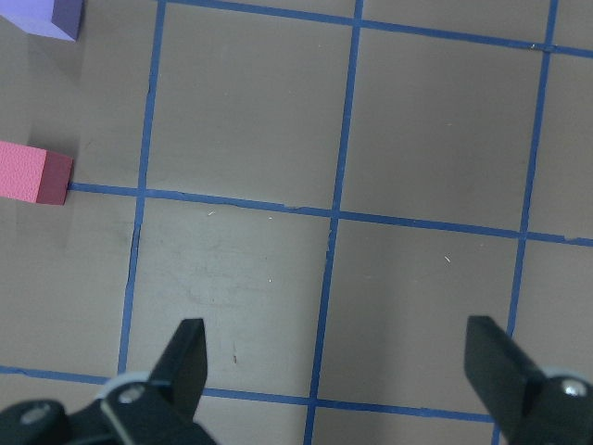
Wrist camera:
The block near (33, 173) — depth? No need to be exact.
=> 47 cm.
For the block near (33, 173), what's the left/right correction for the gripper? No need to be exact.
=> Left: 31 cm.
